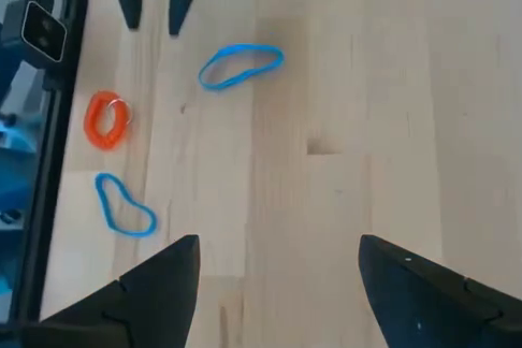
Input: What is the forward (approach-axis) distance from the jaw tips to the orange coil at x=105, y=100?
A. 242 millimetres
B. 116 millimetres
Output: A. 242 millimetres
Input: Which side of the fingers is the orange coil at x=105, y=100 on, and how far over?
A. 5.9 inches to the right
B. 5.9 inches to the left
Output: B. 5.9 inches to the left
